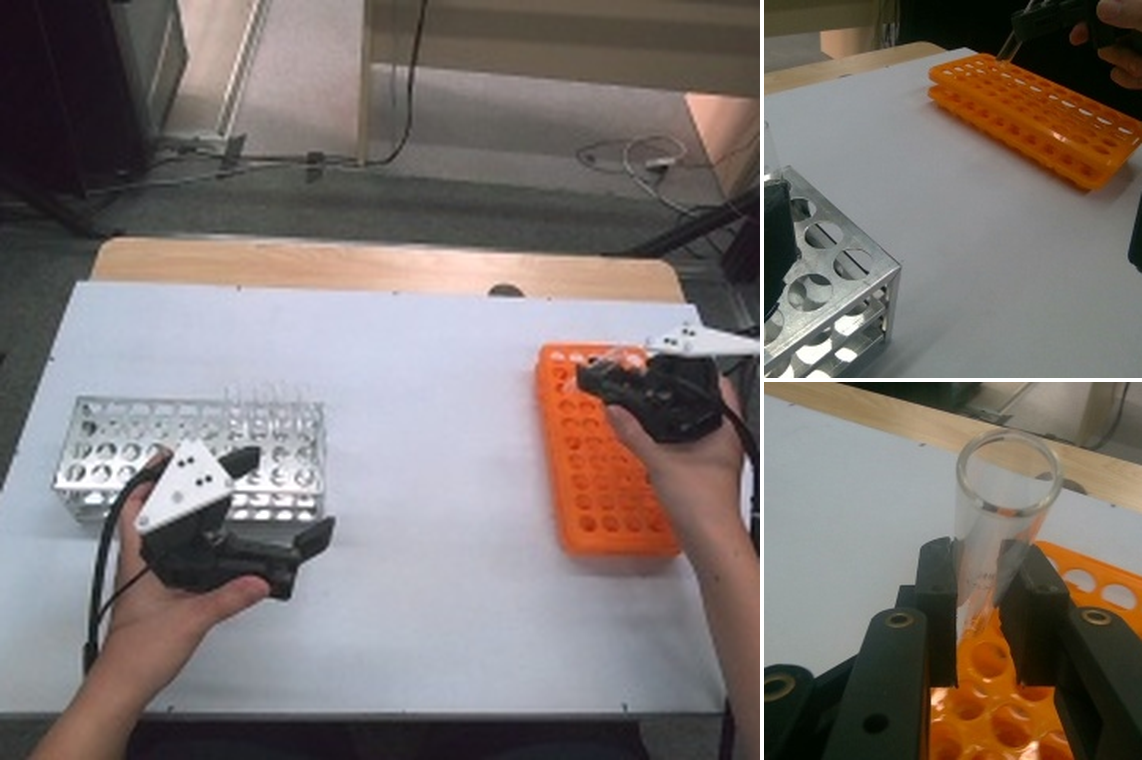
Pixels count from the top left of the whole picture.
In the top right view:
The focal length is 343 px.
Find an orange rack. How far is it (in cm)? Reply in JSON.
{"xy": [1042, 119], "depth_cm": 36.7}
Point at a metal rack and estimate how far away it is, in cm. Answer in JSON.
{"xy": [845, 268], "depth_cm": 16.2}
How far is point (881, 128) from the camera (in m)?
0.393
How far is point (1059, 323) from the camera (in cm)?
23.6
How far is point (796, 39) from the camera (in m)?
2.309
